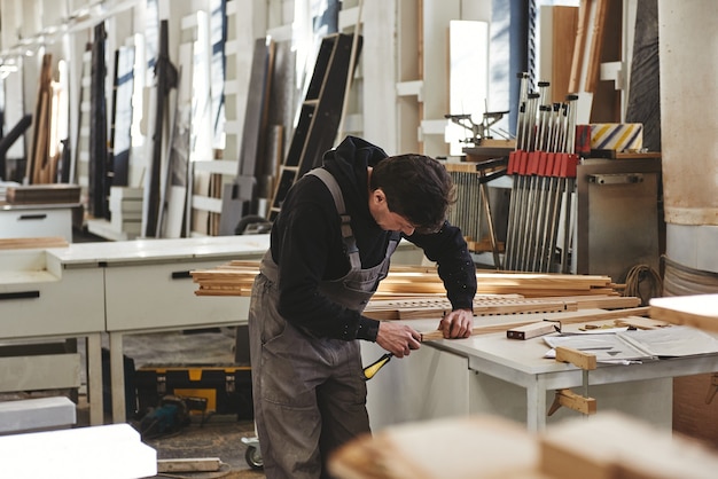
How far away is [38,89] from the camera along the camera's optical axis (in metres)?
17.4

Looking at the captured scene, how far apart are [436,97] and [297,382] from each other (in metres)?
3.44

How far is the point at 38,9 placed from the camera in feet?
58.5

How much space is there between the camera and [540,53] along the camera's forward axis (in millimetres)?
5172

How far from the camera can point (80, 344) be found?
745 cm

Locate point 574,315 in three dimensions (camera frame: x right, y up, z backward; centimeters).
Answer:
(77, -27, -362)

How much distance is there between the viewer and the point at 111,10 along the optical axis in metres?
13.5

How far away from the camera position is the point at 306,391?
10.6 ft

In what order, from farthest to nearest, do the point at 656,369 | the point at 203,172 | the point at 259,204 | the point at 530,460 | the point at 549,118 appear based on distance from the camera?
1. the point at 203,172
2. the point at 259,204
3. the point at 549,118
4. the point at 656,369
5. the point at 530,460

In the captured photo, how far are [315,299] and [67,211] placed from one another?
7250mm

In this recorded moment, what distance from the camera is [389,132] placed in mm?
6695

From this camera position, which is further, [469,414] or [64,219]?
[64,219]

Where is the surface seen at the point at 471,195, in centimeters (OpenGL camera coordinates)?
(53, 21, -471)

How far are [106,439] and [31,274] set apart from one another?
285 centimetres

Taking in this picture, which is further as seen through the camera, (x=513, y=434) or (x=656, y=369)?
(x=656, y=369)

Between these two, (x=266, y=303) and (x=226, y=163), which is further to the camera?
(x=226, y=163)

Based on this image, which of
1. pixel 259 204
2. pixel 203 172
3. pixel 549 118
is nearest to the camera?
pixel 549 118

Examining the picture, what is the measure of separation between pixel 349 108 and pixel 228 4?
2764mm

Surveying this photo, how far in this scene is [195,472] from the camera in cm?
470

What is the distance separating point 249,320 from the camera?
3.38m

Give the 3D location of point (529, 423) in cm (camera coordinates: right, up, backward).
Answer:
(49, -52, -288)

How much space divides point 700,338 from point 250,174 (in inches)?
241

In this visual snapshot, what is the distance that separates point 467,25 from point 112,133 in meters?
8.58
